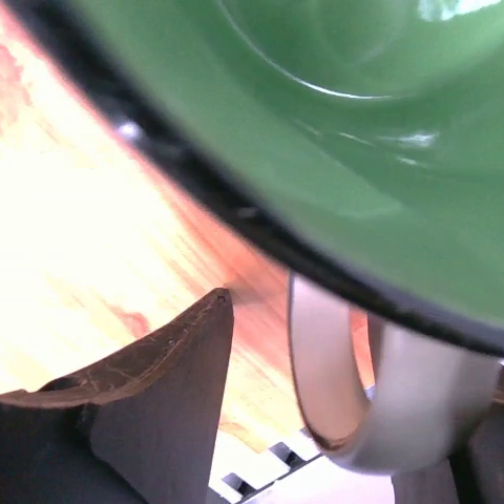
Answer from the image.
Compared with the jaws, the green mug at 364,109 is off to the right.
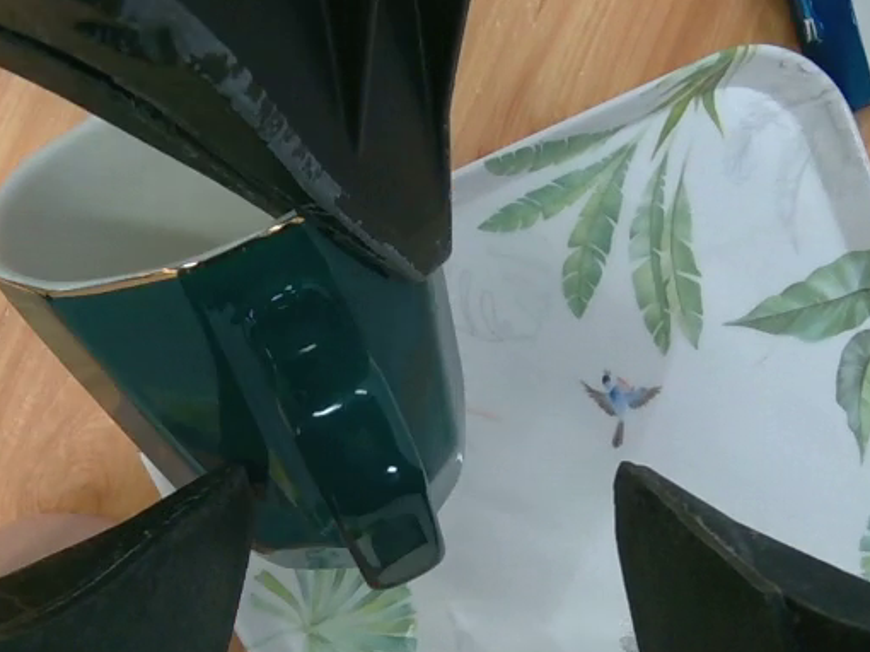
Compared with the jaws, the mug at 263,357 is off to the left.
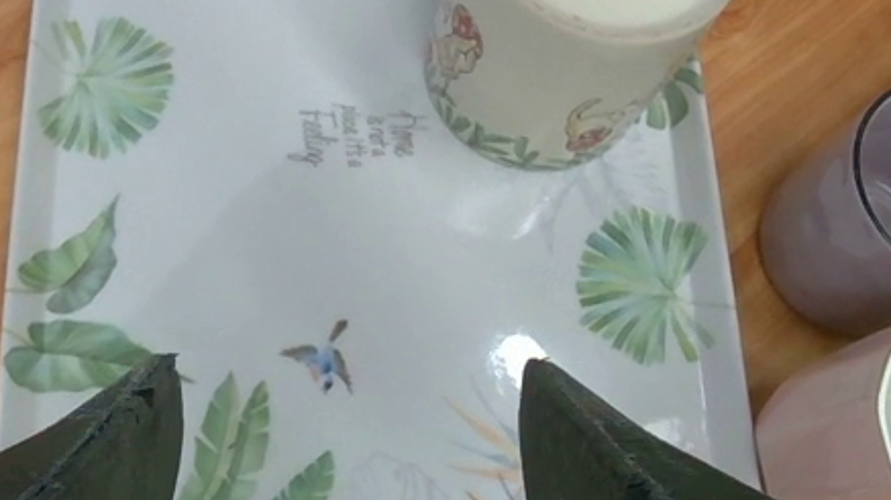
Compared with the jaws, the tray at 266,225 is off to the left.
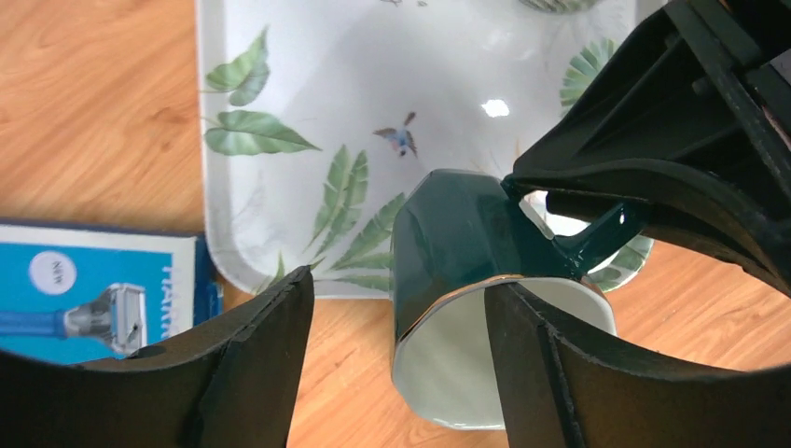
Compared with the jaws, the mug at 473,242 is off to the right.
